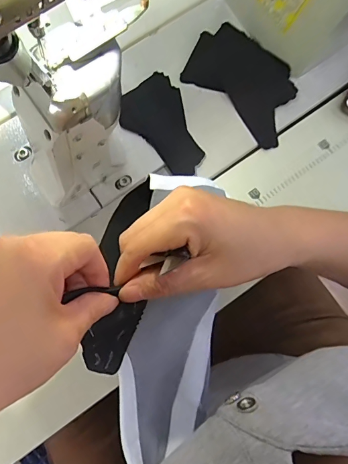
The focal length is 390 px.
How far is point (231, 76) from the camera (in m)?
0.428
